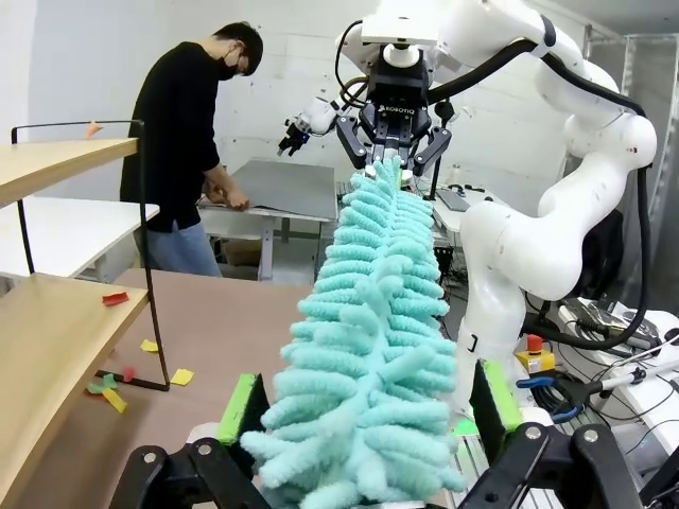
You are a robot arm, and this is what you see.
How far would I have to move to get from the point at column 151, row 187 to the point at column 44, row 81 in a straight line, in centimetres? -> Roughly 92.9 cm
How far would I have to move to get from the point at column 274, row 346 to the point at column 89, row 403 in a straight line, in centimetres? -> Roughly 31.4 cm
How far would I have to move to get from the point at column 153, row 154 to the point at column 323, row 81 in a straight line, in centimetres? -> Roughly 230.5 cm
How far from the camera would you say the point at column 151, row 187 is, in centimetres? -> Roughly 118.0 cm
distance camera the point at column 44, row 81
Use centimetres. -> Roughly 124.1 cm
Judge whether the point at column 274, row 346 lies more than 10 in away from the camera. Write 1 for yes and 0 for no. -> 1
